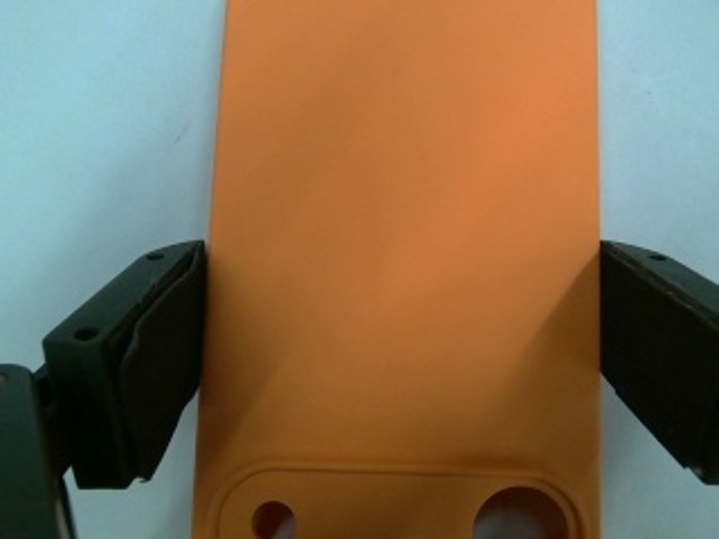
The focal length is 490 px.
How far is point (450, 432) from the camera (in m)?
0.082
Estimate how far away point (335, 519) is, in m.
0.079
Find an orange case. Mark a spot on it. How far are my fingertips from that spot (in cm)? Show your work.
Where the fingertips would meet: pixel (412, 278), depth ≈ 11.2 cm
Orange case: pixel (398, 396), depth ≈ 8.2 cm
Forward = object depth - fingertip depth = 8.2 - 11.2 = -3.0 cm
Right of the fingertips ≈ -0.5 cm
Down from the fingertips ≈ 1.9 cm
Total distance = √(forward² + right² + down²) = √((-3.0)² + (-0.5)² + 1.9²) = 3.6 cm
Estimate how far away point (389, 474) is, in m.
0.080
